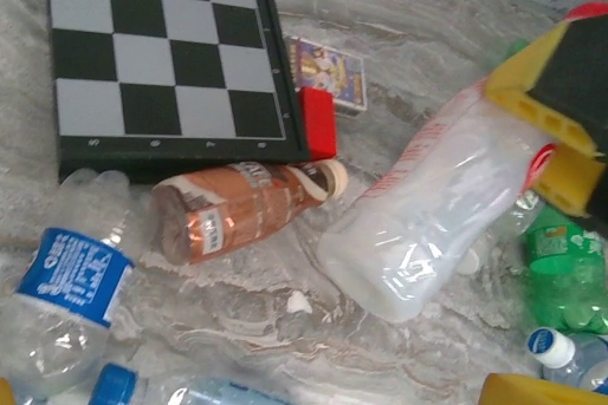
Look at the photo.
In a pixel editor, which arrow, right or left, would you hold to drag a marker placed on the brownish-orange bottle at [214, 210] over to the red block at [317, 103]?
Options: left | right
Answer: right
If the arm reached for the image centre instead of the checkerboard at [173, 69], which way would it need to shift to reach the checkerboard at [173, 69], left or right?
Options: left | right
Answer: left
